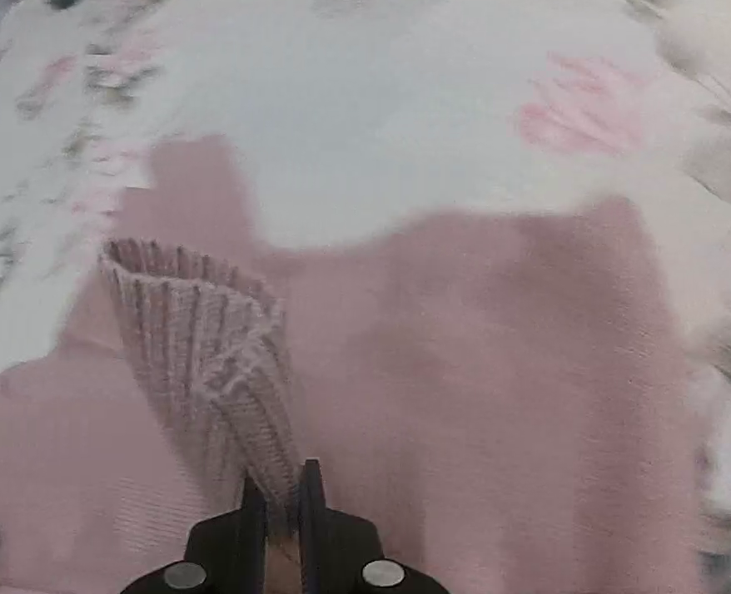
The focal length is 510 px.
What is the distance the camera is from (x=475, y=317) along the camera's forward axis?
200 mm

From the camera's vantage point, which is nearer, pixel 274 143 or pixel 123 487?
pixel 123 487

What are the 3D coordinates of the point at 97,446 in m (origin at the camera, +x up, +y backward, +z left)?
(-0.087, -0.261, 0.156)

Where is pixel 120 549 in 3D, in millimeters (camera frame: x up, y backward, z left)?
(-132, -220, 125)

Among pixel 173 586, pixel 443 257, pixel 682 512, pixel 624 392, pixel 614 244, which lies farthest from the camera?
pixel 443 257

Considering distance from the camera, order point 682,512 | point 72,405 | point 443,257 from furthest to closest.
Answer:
point 72,405
point 443,257
point 682,512

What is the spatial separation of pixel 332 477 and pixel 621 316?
0.423ft

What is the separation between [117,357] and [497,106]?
26.9 cm

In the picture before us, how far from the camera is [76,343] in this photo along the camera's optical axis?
301mm

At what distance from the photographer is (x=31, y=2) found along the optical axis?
0.975 meters

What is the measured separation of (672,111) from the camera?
201mm

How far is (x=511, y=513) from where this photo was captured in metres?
0.156

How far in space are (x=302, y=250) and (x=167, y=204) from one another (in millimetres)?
115

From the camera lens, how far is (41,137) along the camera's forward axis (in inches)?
21.10

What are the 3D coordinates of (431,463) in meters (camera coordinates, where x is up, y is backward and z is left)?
(-0.061, -0.181, -0.026)

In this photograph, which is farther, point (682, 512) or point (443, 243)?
point (443, 243)

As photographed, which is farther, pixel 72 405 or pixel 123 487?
pixel 72 405

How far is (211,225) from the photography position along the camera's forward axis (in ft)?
0.996

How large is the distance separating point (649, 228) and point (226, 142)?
0.279 meters

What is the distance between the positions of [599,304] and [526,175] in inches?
3.02

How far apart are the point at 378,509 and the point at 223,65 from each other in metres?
0.402

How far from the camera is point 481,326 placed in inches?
7.76

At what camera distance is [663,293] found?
6.70 inches
